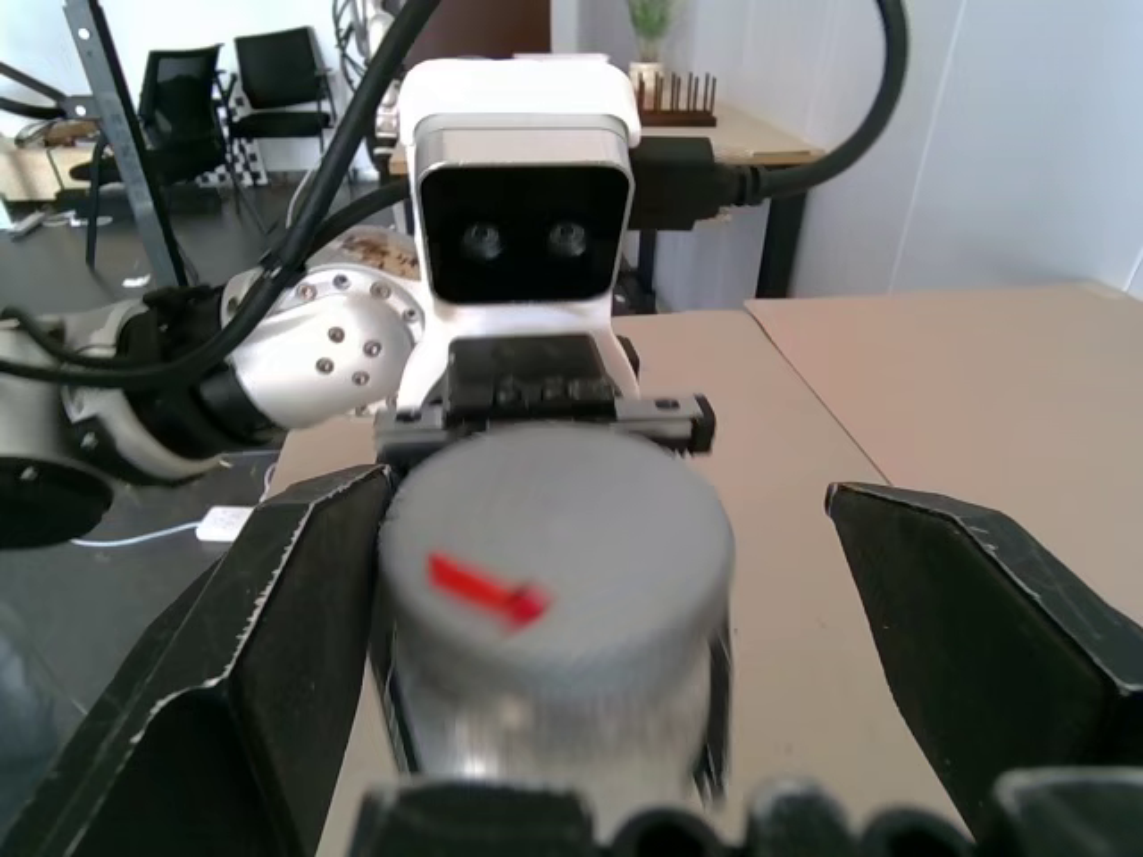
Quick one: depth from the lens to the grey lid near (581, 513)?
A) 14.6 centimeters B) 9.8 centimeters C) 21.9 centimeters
B)
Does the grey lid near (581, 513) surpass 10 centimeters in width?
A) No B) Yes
A)
